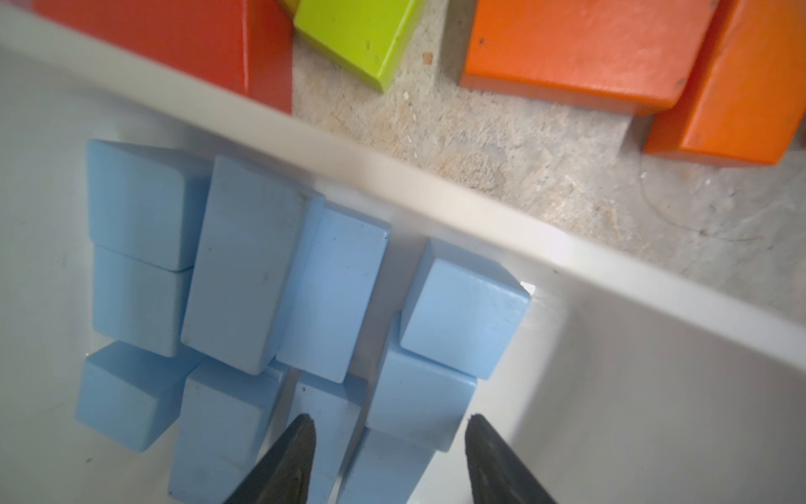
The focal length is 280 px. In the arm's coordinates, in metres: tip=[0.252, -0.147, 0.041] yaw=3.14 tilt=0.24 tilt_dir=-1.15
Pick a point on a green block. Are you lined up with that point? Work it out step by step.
Green block: pixel (362, 32)
Going straight down, the gripper lands at: (392, 416)
Gap right in the picture ≈ -0.009 m
Gap up in the picture ≈ 0.113 m
Picture right, in the arm's axes = (cos(yaw), sin(yaw)) = (cos(3.14), sin(3.14)) = (-1.000, 0.002)
Picture up, in the arm's axes = (-sin(yaw), cos(yaw)) = (-0.002, -1.000)
Move = gap right * picture right + gap up * picture up = -0.009 * (-1.000, 0.002) + 0.113 * (-0.002, -1.000) = (0.009, -0.113) m
New position = tip + move = (0.252, -0.147) + (0.009, -0.113) = (0.261, -0.260) m
Length of the move = sqrt(0.009^2 + (-0.113)^2) = 0.113 m
Lined up (within 0.02 m)? 0.113 >= 0.02, so no
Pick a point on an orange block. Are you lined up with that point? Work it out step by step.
Orange block: pixel (605, 55)
Going straight down, the gripper lands at: (392, 416)
Gap right in the picture ≈ 0.059 m
Gap up in the picture ≈ 0.105 m
Picture right, in the arm's axes = (cos(yaw), sin(yaw)) = (cos(3.14), sin(3.14)) = (-1.000, 0.002)
Picture up, in the arm's axes = (-sin(yaw), cos(yaw)) = (-0.002, -1.000)
Move = gap right * picture right + gap up * picture up = 0.059 * (-1.000, 0.002) + 0.105 * (-0.002, -1.000) = (-0.059, -0.105) m
New position = tip + move = (0.252, -0.147) + (-0.059, -0.105) = (0.193, -0.252) m
Length of the move = sqrt((-0.059)^2 + (-0.105)^2) = 0.120 m
Lined up (within 0.02 m)? 0.120 >= 0.02, so no
